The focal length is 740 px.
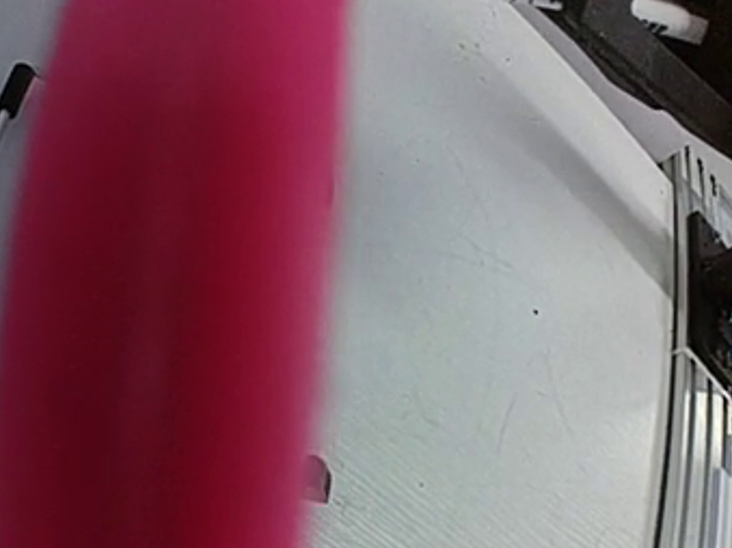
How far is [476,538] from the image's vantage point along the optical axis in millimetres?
373

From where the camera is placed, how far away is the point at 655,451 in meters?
0.526

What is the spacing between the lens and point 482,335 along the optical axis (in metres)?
0.447

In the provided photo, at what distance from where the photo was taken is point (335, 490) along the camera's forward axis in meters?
0.330

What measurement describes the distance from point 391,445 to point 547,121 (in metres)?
0.385

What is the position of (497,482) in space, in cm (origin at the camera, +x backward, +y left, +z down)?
(-40.1, -7.6, 11.6)

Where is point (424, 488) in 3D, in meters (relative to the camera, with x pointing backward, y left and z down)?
(-0.365, -0.032, 0.109)

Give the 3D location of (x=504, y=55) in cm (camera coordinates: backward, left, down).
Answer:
(-65.3, -13.1, -20.0)

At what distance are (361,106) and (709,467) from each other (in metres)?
0.400

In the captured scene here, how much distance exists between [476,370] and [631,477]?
0.165 meters

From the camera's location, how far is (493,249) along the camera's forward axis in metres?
0.494

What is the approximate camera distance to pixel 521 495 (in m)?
0.408

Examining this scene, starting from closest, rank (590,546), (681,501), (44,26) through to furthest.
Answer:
(44,26) → (590,546) → (681,501)

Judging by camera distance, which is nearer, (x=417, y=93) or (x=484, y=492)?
(x=484, y=492)

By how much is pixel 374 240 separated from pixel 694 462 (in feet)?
1.098

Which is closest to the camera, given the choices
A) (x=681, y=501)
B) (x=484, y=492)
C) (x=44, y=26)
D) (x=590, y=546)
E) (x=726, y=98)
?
(x=726, y=98)

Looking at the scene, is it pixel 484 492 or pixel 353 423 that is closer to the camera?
pixel 353 423

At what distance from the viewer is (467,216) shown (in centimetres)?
49.2

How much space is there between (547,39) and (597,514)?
50.7 centimetres

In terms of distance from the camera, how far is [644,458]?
511mm

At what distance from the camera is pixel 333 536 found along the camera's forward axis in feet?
1.044

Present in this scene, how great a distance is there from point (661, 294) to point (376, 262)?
35.3cm
